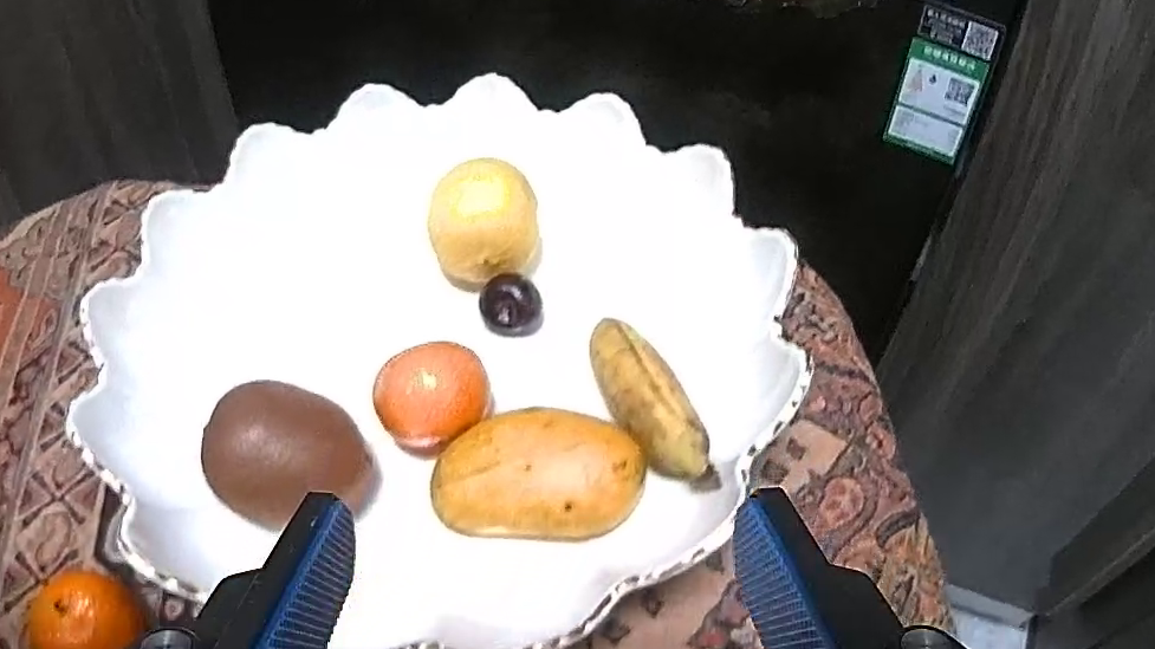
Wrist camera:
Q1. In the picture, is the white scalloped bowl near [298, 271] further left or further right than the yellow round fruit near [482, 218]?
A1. left

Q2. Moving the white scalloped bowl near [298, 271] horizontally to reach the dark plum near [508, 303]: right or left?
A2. right

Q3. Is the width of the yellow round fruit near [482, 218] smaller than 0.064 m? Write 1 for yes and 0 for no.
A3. 1

